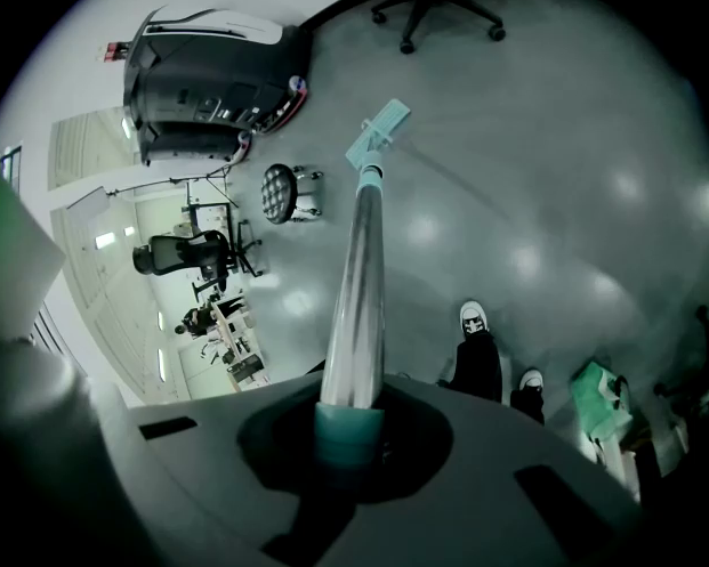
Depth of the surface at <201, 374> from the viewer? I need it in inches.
175.3 inches
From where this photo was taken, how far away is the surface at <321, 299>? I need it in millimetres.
1290 millimetres
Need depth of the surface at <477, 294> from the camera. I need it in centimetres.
63.2 centimetres
